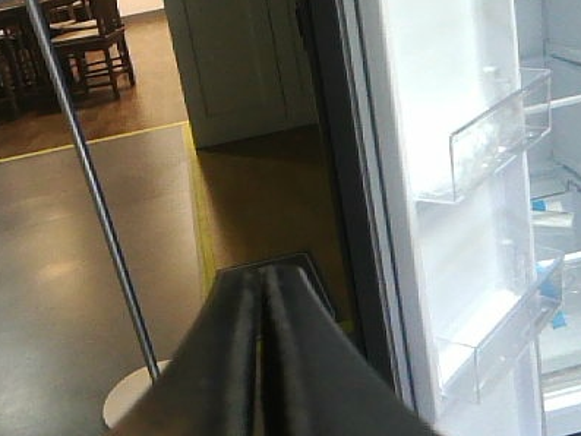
> Give me the range from the camera to the spot at pixel (351, 363). (Unit: m) Tell me briefly.
That's 0.1 m.
> How far would I have to move to get from the spot at pixel (199, 92) to the spot at pixel (564, 388) in a straight line? (Unit: m) Tell me briefly.
Approximately 2.5 m.
> Report the depth value at the door at (447, 109). (Unit: m) Tell me briefly.
About 0.9 m from the camera.
> camera to the spot at pixel (233, 366) distance pls
(Unit: m) Tell me briefly.
It's 0.1 m away.
> the spot at pixel (548, 5) or the spot at pixel (508, 56) nearer to camera
Tell me briefly.
That's the spot at pixel (508, 56).
> I'd like to know how much farther the spot at pixel (199, 92) is than the spot at pixel (564, 388) from where the camera is. (Unit: m) Tell me briefly.
I'd say 2.1 m.
> Please tell me the depth of the spot at pixel (158, 245) as seen from the camera. (Unit: m) Tell me briefly.
The spot at pixel (158, 245) sits about 2.5 m away.
